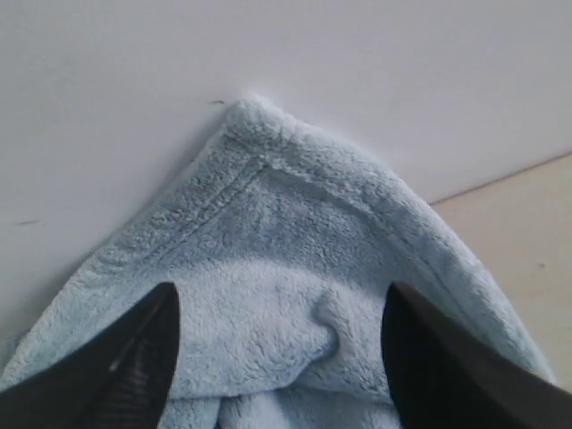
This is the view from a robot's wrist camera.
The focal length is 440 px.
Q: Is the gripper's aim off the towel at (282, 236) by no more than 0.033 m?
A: Yes.
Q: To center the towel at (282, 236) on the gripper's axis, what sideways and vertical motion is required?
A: 0.001 m right; 0.021 m down.
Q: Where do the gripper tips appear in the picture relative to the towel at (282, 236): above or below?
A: Below.
